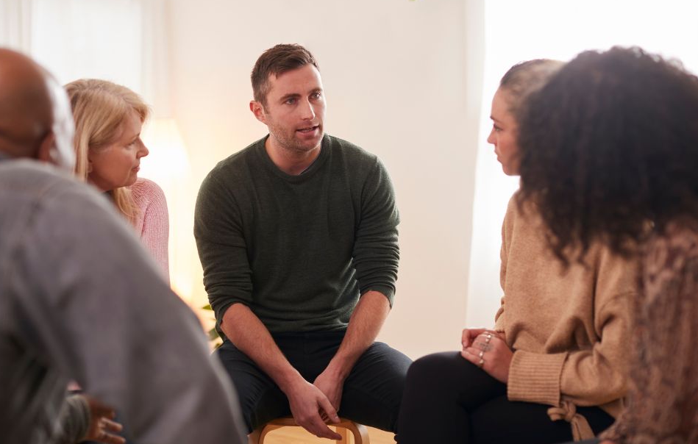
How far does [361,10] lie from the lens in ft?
12.4

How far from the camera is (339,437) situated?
7.27ft

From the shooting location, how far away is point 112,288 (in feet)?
2.48

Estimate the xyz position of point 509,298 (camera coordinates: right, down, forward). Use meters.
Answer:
(0.37, 0.17, 1.83)

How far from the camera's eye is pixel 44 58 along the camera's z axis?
390 centimetres

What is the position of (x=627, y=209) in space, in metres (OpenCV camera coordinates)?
(0.40, -0.02, 1.16)

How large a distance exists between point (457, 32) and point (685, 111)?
2.46m

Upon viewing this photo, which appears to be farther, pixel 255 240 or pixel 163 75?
pixel 163 75

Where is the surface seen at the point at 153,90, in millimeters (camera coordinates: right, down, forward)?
(-1063, -713, 4320)

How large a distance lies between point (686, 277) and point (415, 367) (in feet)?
2.81

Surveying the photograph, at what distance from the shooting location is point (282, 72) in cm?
243

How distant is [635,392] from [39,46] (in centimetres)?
355

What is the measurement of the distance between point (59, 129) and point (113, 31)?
342 cm

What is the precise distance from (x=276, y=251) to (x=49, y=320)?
1.65 meters

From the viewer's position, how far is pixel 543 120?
122 centimetres

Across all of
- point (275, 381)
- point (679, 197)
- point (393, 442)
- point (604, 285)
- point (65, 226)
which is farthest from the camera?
point (393, 442)

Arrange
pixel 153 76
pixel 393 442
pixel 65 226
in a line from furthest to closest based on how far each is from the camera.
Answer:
pixel 153 76 → pixel 393 442 → pixel 65 226

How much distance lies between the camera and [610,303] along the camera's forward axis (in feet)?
5.15

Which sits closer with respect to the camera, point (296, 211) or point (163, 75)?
point (296, 211)

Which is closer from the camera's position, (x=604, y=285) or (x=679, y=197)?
(x=679, y=197)

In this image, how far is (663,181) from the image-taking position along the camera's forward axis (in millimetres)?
1128

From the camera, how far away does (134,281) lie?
30.4 inches

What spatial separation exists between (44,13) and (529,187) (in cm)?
334
